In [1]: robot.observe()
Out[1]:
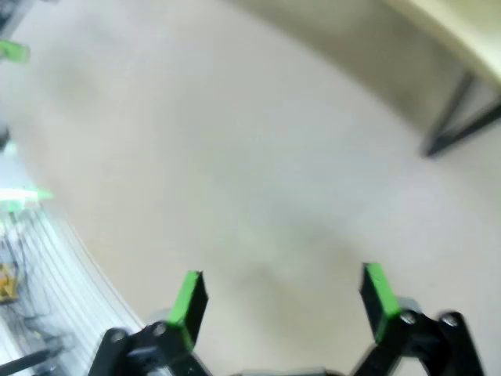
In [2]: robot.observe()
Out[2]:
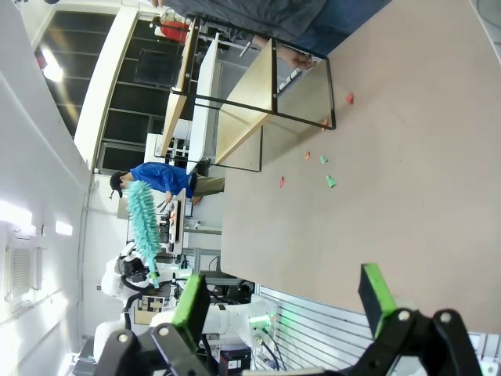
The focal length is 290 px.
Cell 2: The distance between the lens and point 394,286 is 383mm.
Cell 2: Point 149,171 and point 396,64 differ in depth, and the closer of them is point 396,64.
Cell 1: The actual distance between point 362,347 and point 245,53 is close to 309mm.
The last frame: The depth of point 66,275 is 3833mm.
